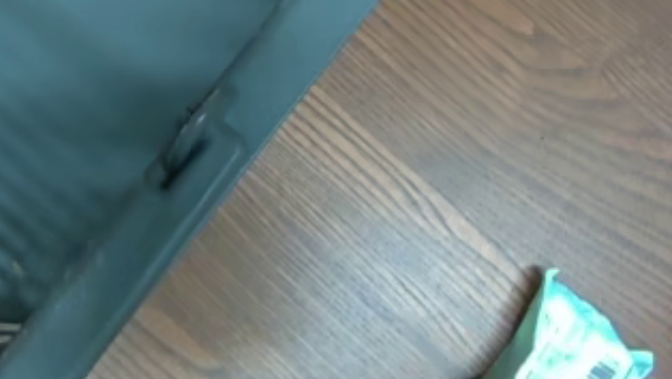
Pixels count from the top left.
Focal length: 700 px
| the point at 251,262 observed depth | 415 millimetres. |
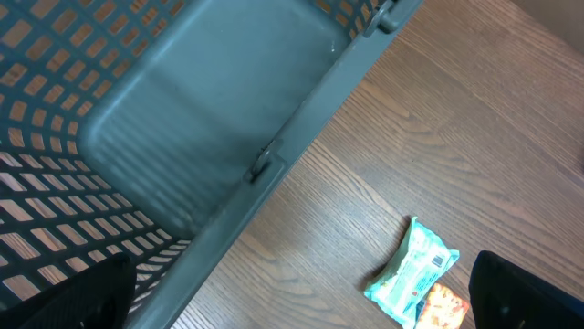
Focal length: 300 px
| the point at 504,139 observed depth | 435 millimetres. |
